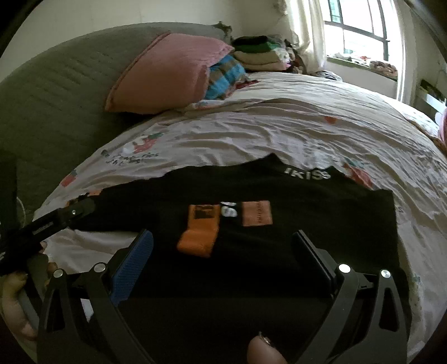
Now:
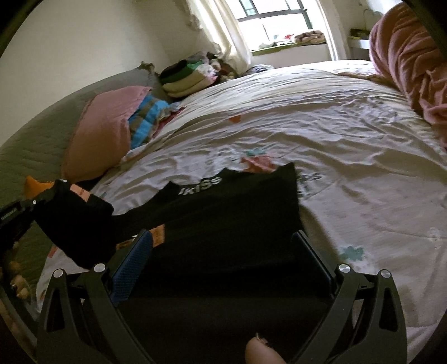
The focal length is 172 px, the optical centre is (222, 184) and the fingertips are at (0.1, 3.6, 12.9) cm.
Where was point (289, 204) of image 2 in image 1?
[387, 225]
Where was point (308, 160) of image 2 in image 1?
[396, 192]
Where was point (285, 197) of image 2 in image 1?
[385, 218]
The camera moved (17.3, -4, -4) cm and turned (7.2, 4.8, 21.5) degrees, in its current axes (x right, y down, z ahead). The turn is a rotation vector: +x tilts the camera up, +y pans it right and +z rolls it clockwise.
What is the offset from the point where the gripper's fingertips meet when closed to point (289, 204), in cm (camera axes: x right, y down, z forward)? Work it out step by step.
In image 1: (387, 225)
Lens distortion: too large to triangulate
Depth ~ 22.1 cm
Right of the camera ~ 9.2 cm
Down from the camera ~ 2.7 cm
From the fingertips = (right, down, depth) - fingertips = (9.2, 2.7, 22.1) - (0.1, 3.6, 12.9) = (9.1, -0.9, 9.2) cm
Between the fingers? no
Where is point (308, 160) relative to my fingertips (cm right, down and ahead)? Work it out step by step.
In image 1: (396, 192)
Lens distortion: too large to triangulate
Depth ~ 29.4 cm
Right of the camera ~ 16.4 cm
Down from the camera ~ -4.6 cm
From the fingertips = (right, down, depth) - fingertips = (16.4, -4.6, 29.4) - (0.1, 3.6, 12.9) = (16.3, -8.2, 16.5) cm
Between the fingers? no
